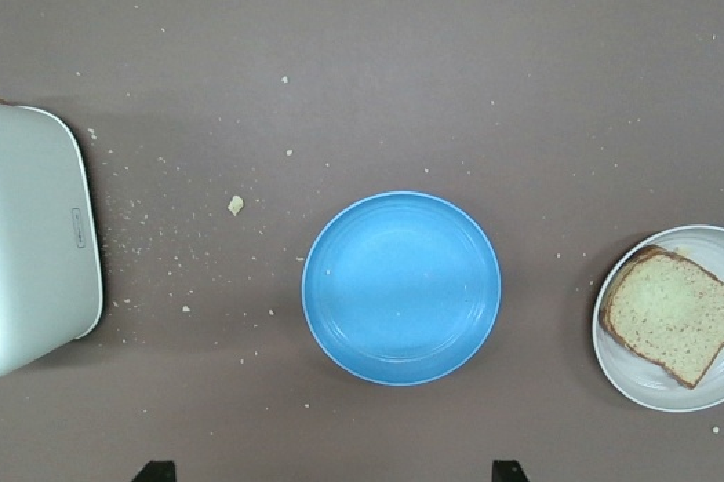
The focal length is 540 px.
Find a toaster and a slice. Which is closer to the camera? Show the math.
Toaster: at (11, 251), depth ≈ 40.2 cm
Slice: at (670, 311), depth ≈ 54.3 cm
Depths: 40.2 < 54.3
Closer to the camera: toaster
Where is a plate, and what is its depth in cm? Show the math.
Pixel: (400, 281)
Edges: (302, 288), (499, 288)
Apparent span = 499 - 302 = 197 px
Actual span ≈ 19.8 cm
Depth = focal length * actual span / apparent span = 540 * 19.8 / 197 = 54.3 cm
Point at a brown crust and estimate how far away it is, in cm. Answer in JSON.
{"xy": [651, 251], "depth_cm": 53.4}
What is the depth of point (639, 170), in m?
0.537
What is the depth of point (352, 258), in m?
0.542
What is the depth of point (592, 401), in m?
0.581
